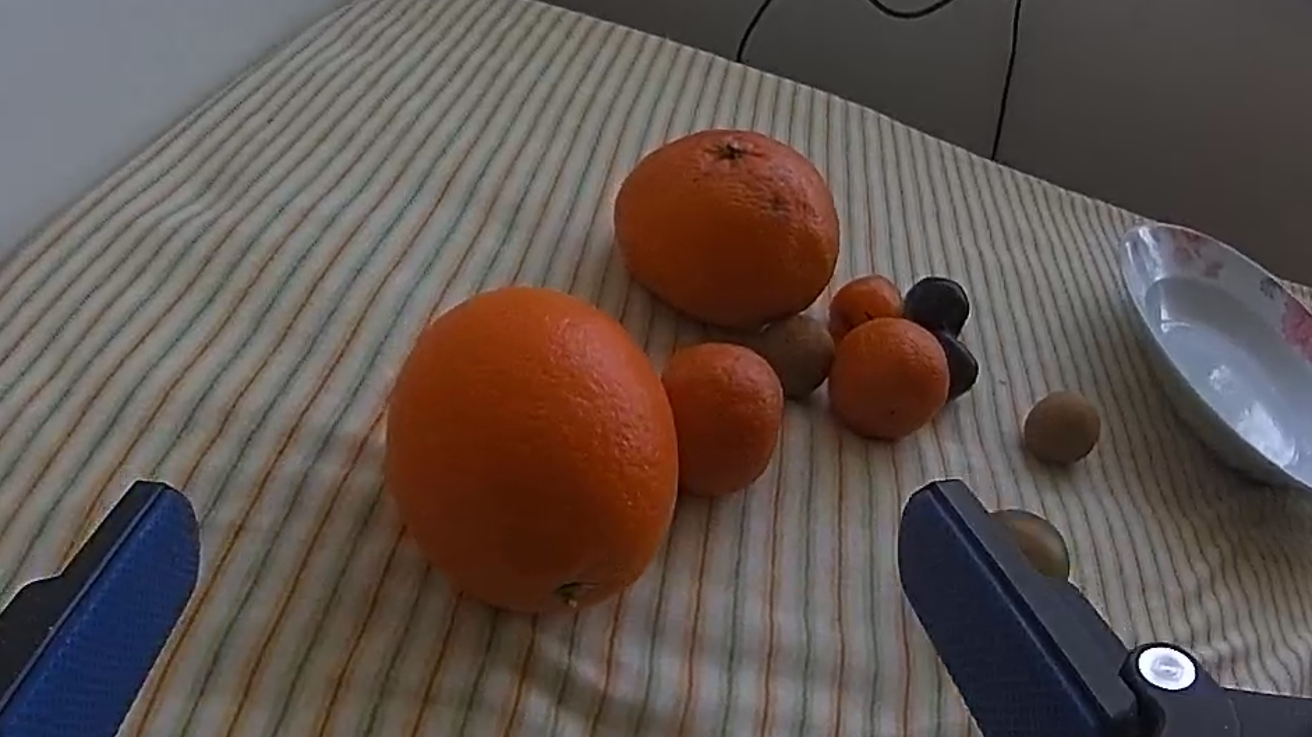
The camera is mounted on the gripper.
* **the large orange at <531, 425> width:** 60 millimetres
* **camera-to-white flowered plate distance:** 307 millimetres
